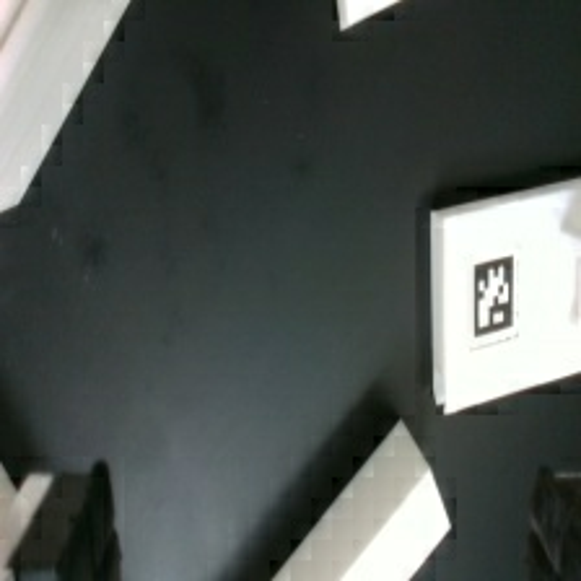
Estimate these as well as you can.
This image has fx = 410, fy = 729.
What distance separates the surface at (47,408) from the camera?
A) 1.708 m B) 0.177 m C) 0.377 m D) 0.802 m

B)

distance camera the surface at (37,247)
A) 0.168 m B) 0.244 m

A)

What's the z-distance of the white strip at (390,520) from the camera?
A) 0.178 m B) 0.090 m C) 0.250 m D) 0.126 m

A)

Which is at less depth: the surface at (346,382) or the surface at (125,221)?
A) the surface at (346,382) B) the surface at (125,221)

B)

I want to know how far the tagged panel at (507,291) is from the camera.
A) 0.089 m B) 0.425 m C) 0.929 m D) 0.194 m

D)

